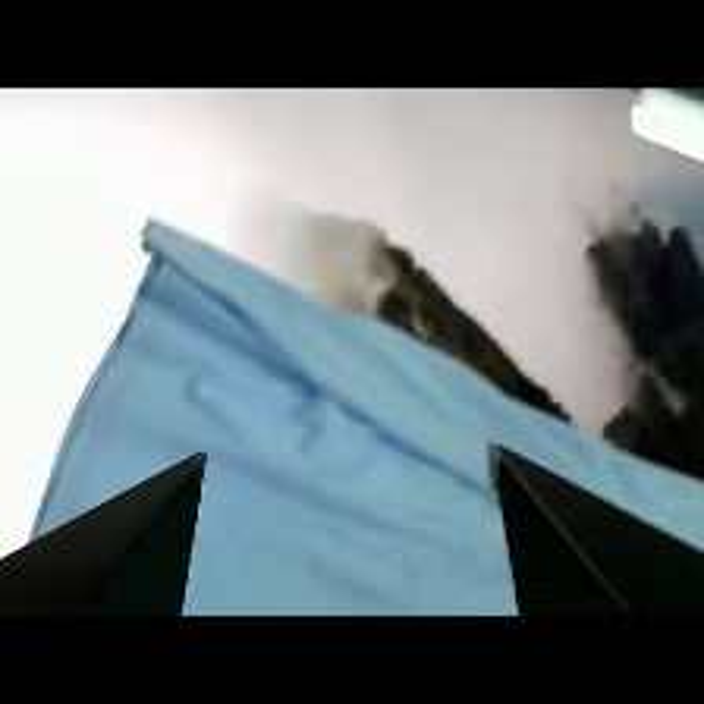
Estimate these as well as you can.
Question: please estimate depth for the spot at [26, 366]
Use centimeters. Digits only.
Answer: 42.5

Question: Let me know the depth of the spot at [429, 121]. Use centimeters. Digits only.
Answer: 59.5

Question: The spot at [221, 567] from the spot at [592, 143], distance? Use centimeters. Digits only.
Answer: 48.3

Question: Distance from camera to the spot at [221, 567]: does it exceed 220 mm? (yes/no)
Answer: Yes.

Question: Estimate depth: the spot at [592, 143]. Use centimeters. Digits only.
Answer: 66.0

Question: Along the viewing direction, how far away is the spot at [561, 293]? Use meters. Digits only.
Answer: 0.605

